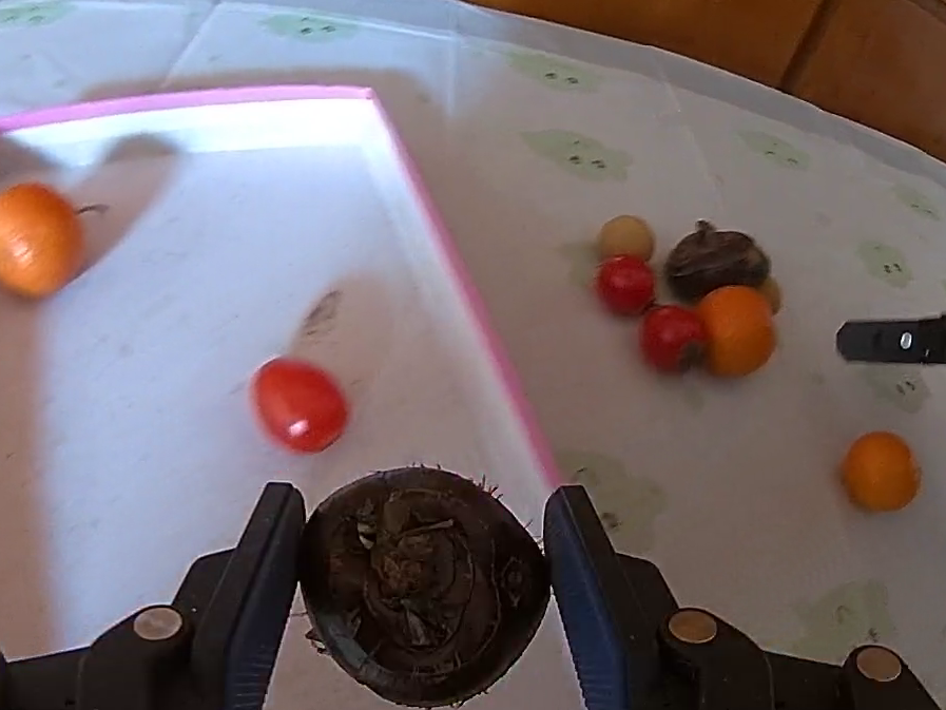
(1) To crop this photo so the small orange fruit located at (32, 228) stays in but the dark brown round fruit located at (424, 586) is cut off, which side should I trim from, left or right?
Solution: right
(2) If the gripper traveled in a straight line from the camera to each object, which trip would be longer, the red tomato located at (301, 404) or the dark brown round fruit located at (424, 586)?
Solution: the red tomato
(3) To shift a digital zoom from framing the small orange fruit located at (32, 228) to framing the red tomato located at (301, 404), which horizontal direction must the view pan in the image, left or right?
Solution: right
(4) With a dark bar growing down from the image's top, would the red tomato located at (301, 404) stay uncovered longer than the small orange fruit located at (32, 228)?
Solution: yes
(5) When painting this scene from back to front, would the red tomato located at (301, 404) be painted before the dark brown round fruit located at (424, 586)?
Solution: yes
